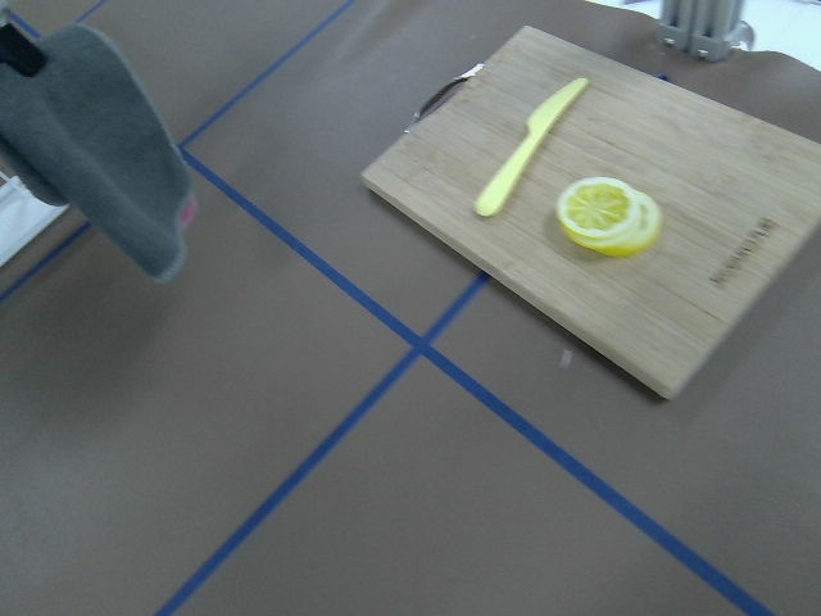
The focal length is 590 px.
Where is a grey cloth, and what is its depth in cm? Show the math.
Pixel: (86, 141)
Edges: (40, 199), (162, 123)
Span in the image = sqrt((162 - 40)^2 + (199 - 123)^2) = 144 px
Physical span ≈ 10.1 cm
Distance from the camera = focal length * physical span / span in the image = 590 * 10.1 / 144 = 41.4 cm
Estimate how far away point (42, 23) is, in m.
0.917
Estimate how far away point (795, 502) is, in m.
0.354
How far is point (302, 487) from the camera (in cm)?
43.7
